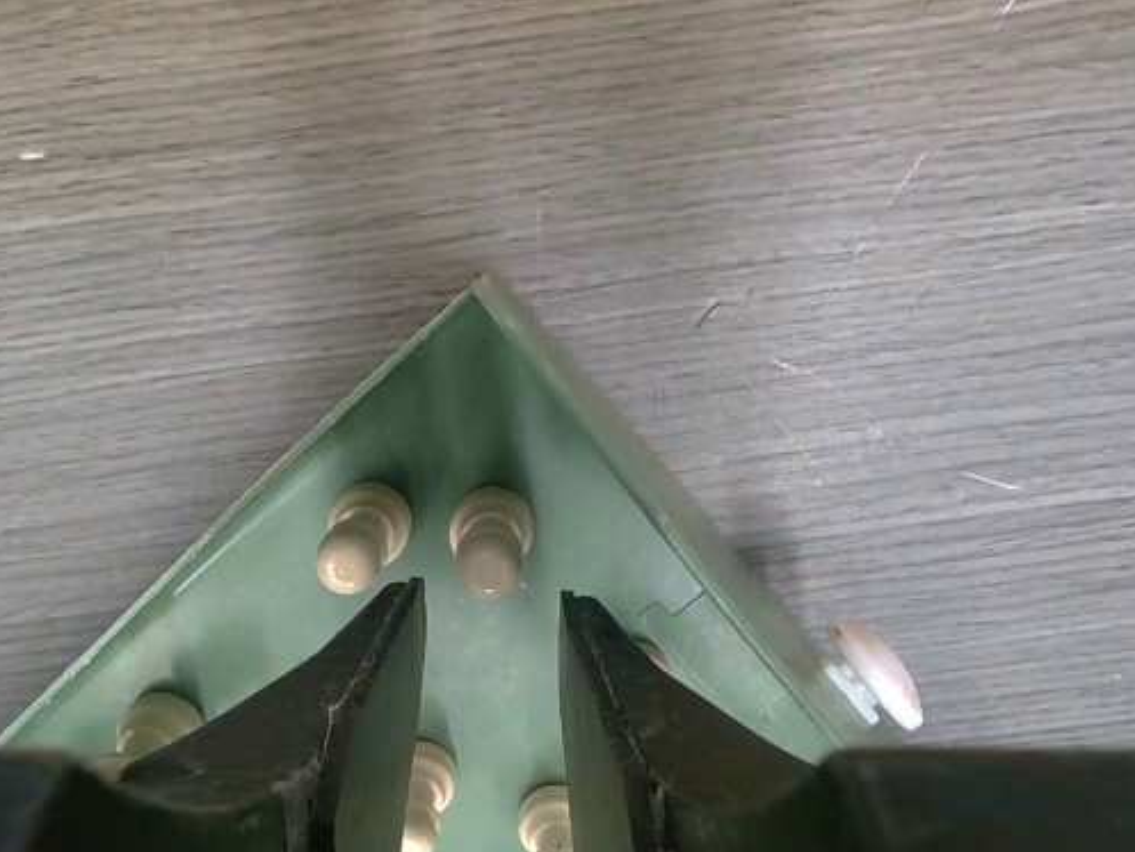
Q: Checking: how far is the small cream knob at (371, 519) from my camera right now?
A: Estimated at 16.0 cm.
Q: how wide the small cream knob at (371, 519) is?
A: Probably around 1.3 cm.
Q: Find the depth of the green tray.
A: It's 16.8 cm away.
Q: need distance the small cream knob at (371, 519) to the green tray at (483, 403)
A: About 3.0 cm.
